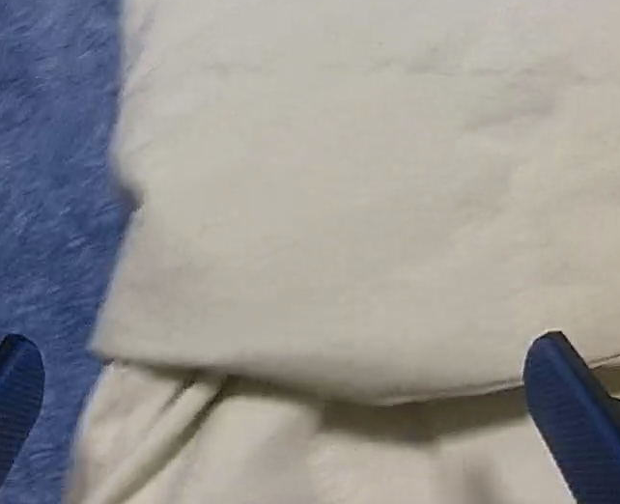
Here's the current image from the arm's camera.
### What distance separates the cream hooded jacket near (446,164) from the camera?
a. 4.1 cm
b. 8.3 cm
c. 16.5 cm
c.

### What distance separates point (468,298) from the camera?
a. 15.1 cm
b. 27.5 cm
a.

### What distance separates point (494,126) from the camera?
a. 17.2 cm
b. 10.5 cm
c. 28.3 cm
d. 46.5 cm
a.

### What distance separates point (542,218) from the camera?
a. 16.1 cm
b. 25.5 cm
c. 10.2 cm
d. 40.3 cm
a.

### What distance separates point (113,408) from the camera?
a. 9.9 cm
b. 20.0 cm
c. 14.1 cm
c.

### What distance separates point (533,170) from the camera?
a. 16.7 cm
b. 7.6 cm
a.

